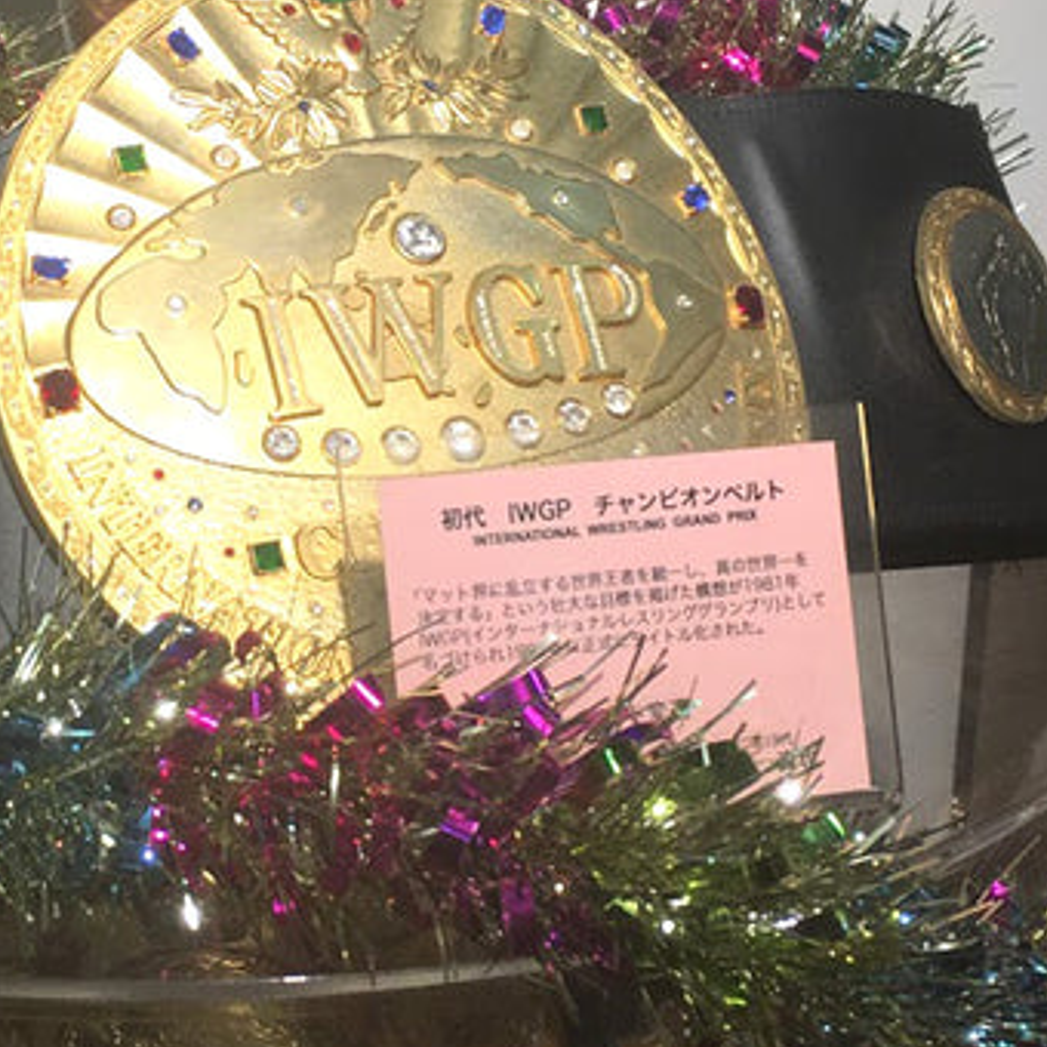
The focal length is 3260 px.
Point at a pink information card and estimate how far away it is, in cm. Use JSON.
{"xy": [642, 589], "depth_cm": 97.6}
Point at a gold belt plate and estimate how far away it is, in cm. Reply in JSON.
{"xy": [355, 278], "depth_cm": 103.7}
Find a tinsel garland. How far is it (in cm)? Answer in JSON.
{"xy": [186, 734], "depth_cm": 91.1}
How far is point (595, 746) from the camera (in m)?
0.908
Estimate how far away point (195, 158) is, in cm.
105.8
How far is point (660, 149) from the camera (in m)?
1.091
